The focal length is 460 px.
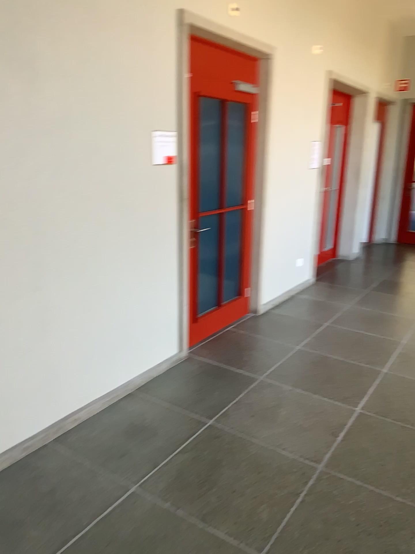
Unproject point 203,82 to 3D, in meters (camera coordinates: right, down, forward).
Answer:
(-0.03, -1.39, 3.39)

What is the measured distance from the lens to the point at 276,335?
4113 millimetres

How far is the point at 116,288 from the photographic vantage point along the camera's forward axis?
2.89 m

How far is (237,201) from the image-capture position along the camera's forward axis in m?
4.37

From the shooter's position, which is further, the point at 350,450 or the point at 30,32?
the point at 350,450

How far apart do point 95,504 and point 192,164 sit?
2288 mm

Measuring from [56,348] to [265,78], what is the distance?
295cm

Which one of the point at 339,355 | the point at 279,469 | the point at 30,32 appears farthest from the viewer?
the point at 339,355

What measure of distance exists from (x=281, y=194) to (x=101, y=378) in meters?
2.60

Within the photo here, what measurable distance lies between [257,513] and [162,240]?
1.81 meters

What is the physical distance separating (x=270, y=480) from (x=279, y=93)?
332 cm

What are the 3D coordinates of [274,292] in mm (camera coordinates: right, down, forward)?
(717, 224, 4844)

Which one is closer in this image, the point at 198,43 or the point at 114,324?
the point at 114,324

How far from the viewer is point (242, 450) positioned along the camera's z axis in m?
2.52

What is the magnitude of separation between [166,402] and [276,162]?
2.54 m

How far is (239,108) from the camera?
396 cm

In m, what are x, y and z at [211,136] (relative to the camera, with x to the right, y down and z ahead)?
(0.04, -1.06, 3.63)

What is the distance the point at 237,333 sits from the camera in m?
4.12

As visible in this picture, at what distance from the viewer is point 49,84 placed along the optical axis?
226cm

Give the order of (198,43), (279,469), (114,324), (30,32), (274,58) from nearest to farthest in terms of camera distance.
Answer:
1. (30,32)
2. (279,469)
3. (114,324)
4. (198,43)
5. (274,58)

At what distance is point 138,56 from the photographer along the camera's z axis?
107 inches

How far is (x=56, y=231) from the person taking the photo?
2441 millimetres

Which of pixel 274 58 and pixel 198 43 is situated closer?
pixel 198 43
